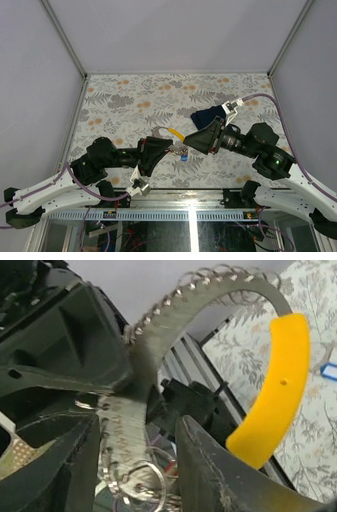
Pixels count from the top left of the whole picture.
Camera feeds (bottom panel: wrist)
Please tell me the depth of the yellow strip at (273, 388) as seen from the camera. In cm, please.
17.8 cm.
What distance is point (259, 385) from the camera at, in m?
0.660 m.
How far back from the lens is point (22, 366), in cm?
21.6 cm.
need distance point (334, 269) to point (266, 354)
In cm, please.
17.6 cm.
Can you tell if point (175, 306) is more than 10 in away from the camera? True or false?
False.
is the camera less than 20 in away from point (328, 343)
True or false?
False.
